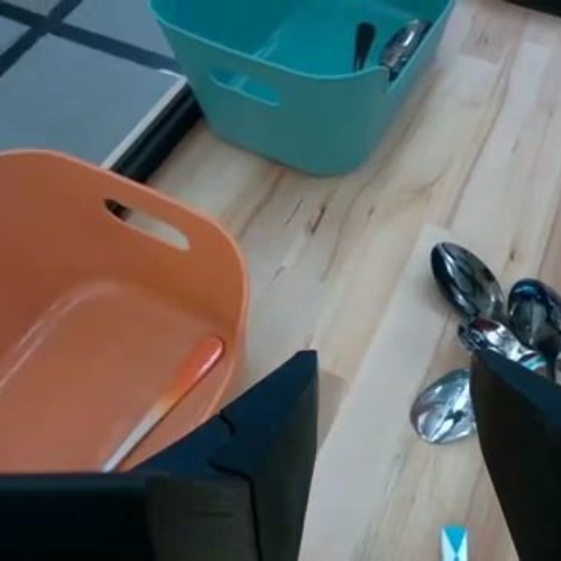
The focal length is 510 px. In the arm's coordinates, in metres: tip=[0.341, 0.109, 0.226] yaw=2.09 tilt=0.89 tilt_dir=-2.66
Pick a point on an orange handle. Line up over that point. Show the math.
Orange handle: at (204, 356)
Spot straight below the gripper: (350, 511)
Offset right in the picture ≈ -0.099 m
Offset up in the picture ≈ 0.096 m
Picture right, in the arm's axes = (cos(yaw), sin(yaw)) = (cos(2.09), sin(2.09)) = (-0.496, 0.868)
Picture up, in the arm's axes = (-sin(yaw), cos(yaw)) = (-0.868, -0.496)
Move = offset right * picture right + offset up * picture up = -0.099 * (-0.496, 0.868) + 0.096 * (-0.868, -0.496) = (-0.034, -0.134) m
Goal = tip + move = (0.341, 0.109) + (-0.034, -0.134) = (0.307, -0.025) m
Distance to move = sqrt((-0.034)^2 + (-0.134)^2) = 0.138 m
Lined up already (within 0.02 m)? 0.138 >= 0.02, so no
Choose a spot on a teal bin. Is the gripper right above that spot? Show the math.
Teal bin: at (304, 109)
Spot straight below the gripper: (350, 511)
Offset right in the picture ≈ -0.034 m
Offset up in the picture ≈ 0.242 m
Picture right, in the arm's axes = (cos(yaw), sin(yaw)) = (cos(2.09), sin(2.09)) = (-0.496, 0.868)
Picture up, in the arm's axes = (-sin(yaw), cos(yaw)) = (-0.868, -0.496)
Move = offset right * picture right + offset up * picture up = -0.034 * (-0.496, 0.868) + 0.242 * (-0.868, -0.496) = (-0.193, -0.150) m
Goal = tip + move = (0.341, 0.109) + (-0.193, -0.150) = (0.148, -0.041) m
Distance to move = sqrt((-0.193)^2 + (-0.150)^2) = 0.244 m
Lined up (within 0.02 m)? 0.244 >= 0.02, so no
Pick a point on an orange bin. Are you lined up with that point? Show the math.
Orange bin: at (30, 312)
Spot straight below the gripper: (350, 511)
Offset right in the picture ≈ -0.217 m
Offset up in the picture ≈ 0.120 m
Picture right, in the arm's axes = (cos(yaw), sin(yaw)) = (cos(2.09), sin(2.09)) = (-0.496, 0.868)
Picture up, in the arm's axes = (-sin(yaw), cos(yaw)) = (-0.868, -0.496)
Move = offset right * picture right + offset up * picture up = -0.217 * (-0.496, 0.868) + 0.120 * (-0.868, -0.496) = (0.003, -0.248) m
Goal = tip + move = (0.341, 0.109) + (0.003, -0.248) = (0.344, -0.139) m
Distance to move = sqrt(0.003^2 + (-0.248)^2) = 0.248 m
Lined up (within 0.02 m)? 0.248 >= 0.02, so no
